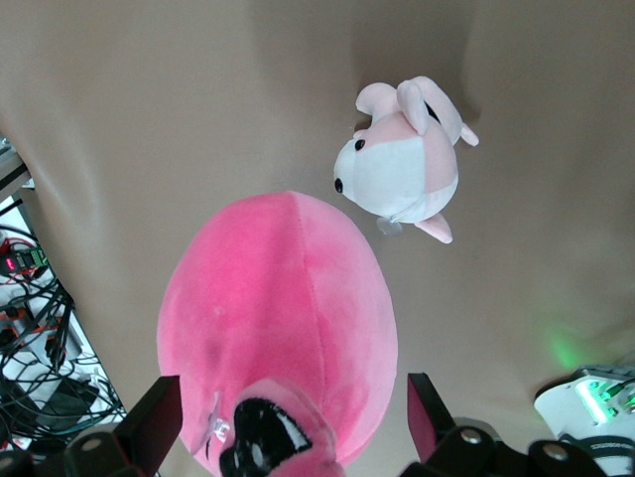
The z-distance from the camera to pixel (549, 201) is 21 inches.
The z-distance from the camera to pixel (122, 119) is 18 inches.
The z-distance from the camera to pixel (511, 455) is 4 inches.
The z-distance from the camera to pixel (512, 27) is 16 inches.
